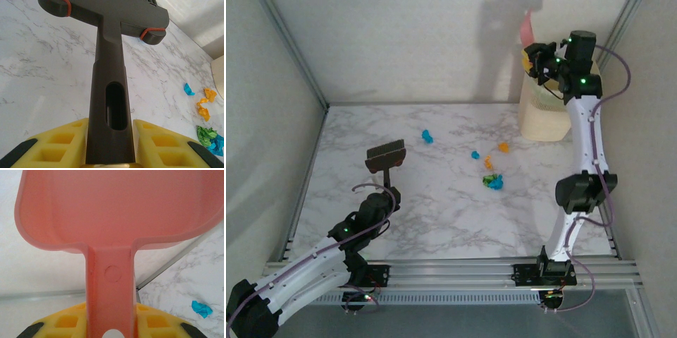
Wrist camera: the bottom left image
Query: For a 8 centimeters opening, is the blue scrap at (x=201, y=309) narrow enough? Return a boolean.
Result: True
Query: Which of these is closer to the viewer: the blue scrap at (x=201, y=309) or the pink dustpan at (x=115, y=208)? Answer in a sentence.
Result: Between the blue scrap at (x=201, y=309) and the pink dustpan at (x=115, y=208), the one closer to the camera is the pink dustpan.
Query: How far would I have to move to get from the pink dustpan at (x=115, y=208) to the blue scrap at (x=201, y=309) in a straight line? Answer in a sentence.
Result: Between the pink dustpan at (x=115, y=208) and the blue scrap at (x=201, y=309), the distance is 52.1 centimeters.
